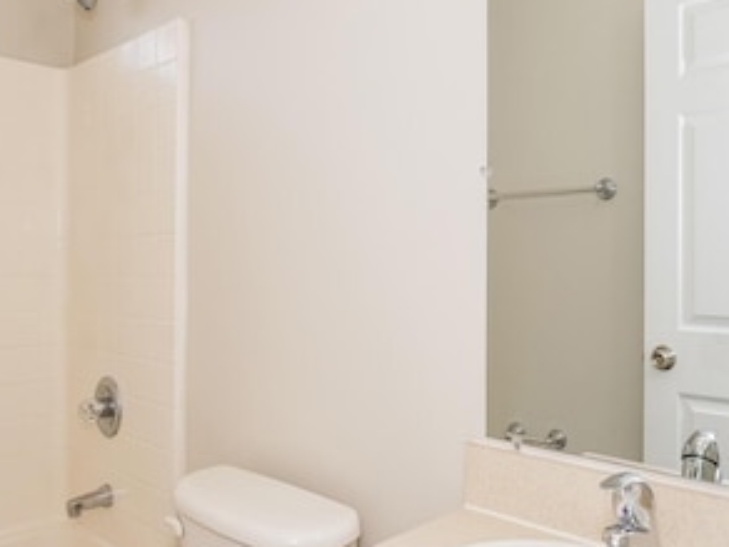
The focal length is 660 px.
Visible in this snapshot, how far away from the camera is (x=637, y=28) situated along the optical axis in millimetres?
1222

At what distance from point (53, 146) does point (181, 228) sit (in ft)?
2.63

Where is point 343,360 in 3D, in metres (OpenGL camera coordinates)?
(-0.06, -0.19, -1.47)

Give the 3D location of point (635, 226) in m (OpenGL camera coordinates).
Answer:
(0.42, 0.08, -1.22)

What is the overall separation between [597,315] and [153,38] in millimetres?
1414

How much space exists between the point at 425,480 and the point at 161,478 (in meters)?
0.87

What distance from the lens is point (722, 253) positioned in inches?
44.2

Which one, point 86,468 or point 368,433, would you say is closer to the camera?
point 368,433

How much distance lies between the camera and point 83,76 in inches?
85.1

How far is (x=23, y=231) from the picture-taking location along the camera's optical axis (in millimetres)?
2127

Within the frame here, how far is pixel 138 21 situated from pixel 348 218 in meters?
1.10

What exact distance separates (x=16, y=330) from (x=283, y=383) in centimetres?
113

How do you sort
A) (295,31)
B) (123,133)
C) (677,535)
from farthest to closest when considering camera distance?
(123,133), (295,31), (677,535)

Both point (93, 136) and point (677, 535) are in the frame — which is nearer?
point (677, 535)

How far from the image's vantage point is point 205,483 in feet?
4.91

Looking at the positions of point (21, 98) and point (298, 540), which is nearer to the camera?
point (298, 540)

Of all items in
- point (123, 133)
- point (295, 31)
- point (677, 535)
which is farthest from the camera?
point (123, 133)

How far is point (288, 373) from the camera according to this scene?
5.18ft

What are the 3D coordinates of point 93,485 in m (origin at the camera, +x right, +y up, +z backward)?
(-0.92, -0.72, -2.09)

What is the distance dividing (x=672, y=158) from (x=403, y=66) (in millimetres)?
504

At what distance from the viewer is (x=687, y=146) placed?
1162 mm

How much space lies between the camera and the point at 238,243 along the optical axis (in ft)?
5.52

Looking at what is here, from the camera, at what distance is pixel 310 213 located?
1.53 m
